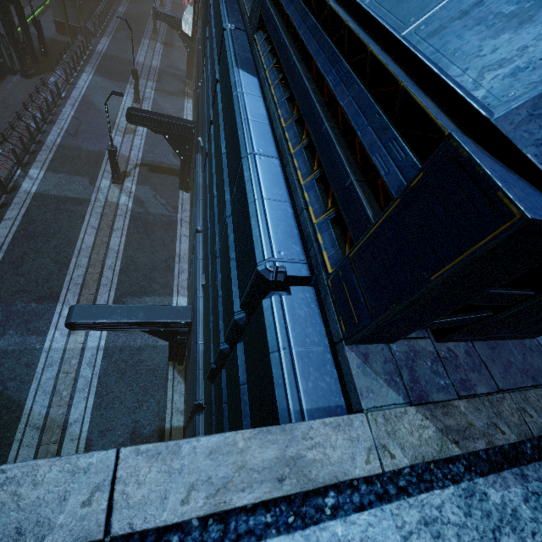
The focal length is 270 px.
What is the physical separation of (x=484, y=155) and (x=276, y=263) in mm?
1450

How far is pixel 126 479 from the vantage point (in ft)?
3.54

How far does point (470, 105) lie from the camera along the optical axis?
1180 mm

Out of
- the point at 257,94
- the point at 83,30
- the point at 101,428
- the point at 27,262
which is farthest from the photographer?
the point at 83,30

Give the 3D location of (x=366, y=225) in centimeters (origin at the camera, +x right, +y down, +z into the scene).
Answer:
(59, -28, 166)

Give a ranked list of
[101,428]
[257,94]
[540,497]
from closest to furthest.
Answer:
[540,497] < [257,94] < [101,428]

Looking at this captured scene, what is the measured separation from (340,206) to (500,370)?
177 centimetres

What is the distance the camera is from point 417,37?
152cm

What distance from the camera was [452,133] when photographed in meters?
1.15

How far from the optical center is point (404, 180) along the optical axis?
1.44 metres

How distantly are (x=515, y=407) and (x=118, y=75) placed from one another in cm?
3422

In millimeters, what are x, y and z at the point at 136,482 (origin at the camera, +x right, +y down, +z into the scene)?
(-537, 846, 1085)

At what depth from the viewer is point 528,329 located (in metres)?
2.12

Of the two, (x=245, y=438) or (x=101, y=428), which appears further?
(x=101, y=428)

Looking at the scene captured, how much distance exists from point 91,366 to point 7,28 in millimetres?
24118

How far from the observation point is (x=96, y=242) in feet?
49.1

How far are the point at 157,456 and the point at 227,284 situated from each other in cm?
242

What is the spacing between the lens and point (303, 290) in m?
2.16

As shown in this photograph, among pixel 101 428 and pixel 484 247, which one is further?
pixel 101 428

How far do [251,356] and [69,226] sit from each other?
1715 cm

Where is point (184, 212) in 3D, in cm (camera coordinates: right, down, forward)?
(-585, -396, 1825)

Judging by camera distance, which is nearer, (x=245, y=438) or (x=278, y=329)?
(x=245, y=438)

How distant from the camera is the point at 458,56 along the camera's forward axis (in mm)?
1308
